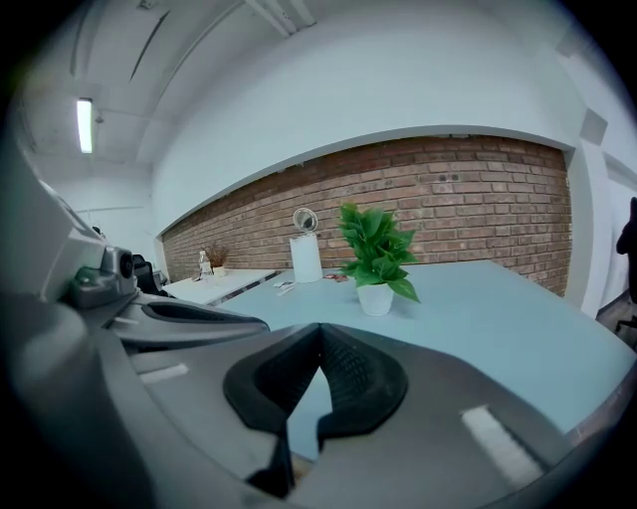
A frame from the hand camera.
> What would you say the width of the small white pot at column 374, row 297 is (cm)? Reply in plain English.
The width across the small white pot at column 374, row 297 works out to 7.8 cm.
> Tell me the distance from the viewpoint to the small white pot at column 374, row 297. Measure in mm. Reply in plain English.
The camera sees the small white pot at column 374, row 297 at a depth of 336 mm.
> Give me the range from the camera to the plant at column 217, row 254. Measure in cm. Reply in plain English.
The depth of the plant at column 217, row 254 is 96.1 cm.
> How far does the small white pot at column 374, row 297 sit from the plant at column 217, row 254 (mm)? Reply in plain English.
Going straight from the plant at column 217, row 254 to the small white pot at column 374, row 297 covers 1075 mm.
